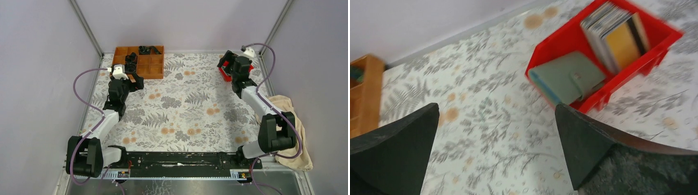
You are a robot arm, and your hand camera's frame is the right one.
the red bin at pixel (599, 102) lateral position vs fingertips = 5.3 in right
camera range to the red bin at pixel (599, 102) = 10.7 in
